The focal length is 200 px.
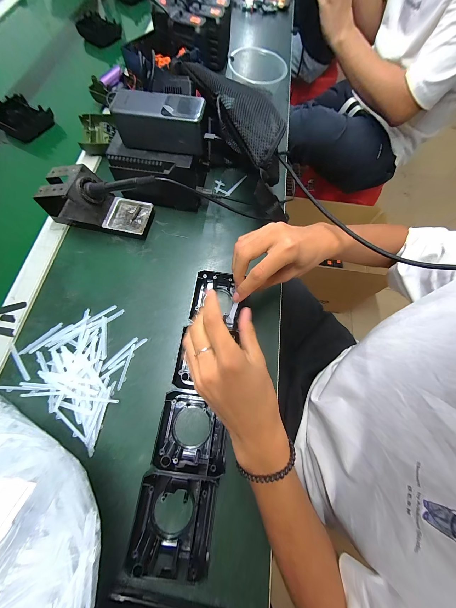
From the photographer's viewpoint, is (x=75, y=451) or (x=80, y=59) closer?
(x=75, y=451)

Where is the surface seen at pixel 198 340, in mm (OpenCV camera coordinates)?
(-30, 36, 201)

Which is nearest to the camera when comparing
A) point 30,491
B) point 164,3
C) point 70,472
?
point 30,491

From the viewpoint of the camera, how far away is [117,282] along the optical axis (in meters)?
0.343

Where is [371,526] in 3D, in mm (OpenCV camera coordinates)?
(169, 262, 239)

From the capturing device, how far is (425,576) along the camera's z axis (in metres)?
0.176

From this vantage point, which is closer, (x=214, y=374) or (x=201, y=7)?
(x=214, y=374)

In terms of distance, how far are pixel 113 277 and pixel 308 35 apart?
136.7 centimetres

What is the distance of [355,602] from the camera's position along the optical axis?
0.637 ft

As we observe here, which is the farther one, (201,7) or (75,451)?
(201,7)

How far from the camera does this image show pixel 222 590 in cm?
22.9

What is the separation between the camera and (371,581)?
0.195 meters

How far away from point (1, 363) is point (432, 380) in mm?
577

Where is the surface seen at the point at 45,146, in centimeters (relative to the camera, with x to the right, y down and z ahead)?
(-42.5, -36.7, 47.5)

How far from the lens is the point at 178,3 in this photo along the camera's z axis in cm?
47.0

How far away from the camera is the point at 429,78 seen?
19.43 inches

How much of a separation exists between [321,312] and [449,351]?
0.286 m

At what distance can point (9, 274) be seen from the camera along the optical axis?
46.6 cm

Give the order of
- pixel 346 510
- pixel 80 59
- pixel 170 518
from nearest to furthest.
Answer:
pixel 170 518 → pixel 346 510 → pixel 80 59

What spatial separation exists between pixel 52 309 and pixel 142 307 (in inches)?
5.50

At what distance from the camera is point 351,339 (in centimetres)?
49.3

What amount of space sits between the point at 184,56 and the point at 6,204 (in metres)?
0.511

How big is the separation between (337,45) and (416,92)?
24.3cm
